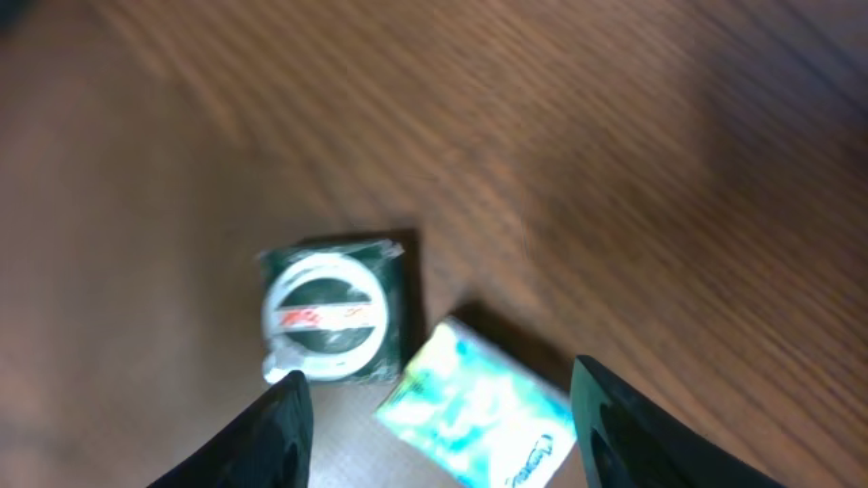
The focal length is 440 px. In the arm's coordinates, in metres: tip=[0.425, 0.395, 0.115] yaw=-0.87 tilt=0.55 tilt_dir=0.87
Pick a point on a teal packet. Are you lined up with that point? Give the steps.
Teal packet: pixel (471, 408)
Going straight down, the gripper lands at: (453, 351)
Gap right in the image ≈ 0.007 m
Gap up in the image ≈ -0.023 m
Image right, in the arm's axes = (cos(yaw), sin(yaw)) = (cos(-0.87), sin(-0.87)) = (0.645, -0.764)
Image up, in the arm's axes = (-sin(yaw), cos(yaw)) = (0.764, 0.645)
Move = gap right × image right + gap up × image up = 0.007 × (0.645, -0.764) + (-0.023) × (0.764, 0.645) = (-0.013, -0.020) m
Target = tip + move = (0.425, 0.395) + (-0.013, -0.020) = (0.412, 0.375) m
Length of the move = √((-0.013)² + (-0.020)²) = 0.024 m
Lined up (within 0.02 m)? 0.024 ≥ 0.02, so no
